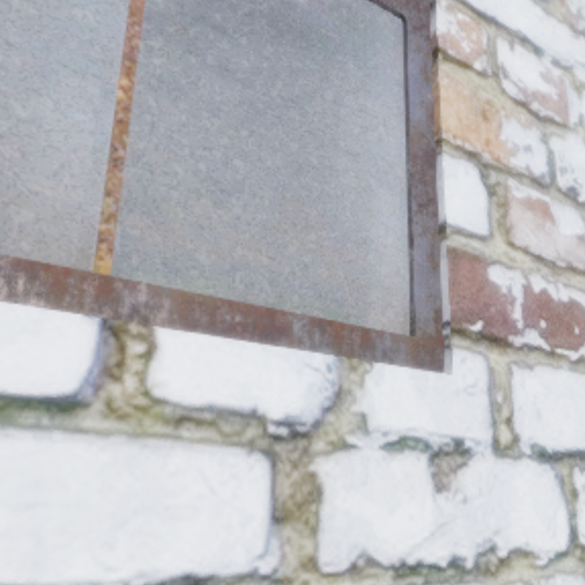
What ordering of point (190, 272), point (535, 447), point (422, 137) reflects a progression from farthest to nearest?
point (190, 272)
point (422, 137)
point (535, 447)

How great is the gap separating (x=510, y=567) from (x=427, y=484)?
0.29 meters

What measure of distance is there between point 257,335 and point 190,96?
4.92 metres

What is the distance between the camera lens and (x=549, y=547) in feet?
4.74

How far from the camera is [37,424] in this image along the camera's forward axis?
38.9 inches

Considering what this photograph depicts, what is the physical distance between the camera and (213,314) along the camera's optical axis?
120 cm

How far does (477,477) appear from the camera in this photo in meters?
1.39

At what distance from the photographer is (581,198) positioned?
1.91 m

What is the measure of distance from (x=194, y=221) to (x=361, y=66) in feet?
8.49

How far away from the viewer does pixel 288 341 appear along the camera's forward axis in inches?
49.9

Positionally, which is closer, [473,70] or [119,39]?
[473,70]

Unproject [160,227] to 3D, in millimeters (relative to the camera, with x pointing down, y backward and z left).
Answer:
(-600, -6330, 1181)

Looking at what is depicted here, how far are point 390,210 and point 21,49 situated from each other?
4.84 meters

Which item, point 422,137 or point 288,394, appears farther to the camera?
point 422,137

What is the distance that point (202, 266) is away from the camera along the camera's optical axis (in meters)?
6.81

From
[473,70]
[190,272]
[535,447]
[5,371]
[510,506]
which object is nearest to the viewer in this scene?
[5,371]

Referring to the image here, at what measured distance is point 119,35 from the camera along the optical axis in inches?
192

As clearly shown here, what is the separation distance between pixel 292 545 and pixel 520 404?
2.29ft

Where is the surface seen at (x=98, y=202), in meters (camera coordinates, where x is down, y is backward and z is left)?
(-0.79, -6.10, 1.66)

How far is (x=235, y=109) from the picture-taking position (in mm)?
5850

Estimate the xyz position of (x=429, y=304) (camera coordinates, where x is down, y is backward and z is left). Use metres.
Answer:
(0.03, -1.49, -0.32)

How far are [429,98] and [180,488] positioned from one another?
1158 mm

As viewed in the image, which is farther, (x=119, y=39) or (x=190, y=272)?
(x=190, y=272)
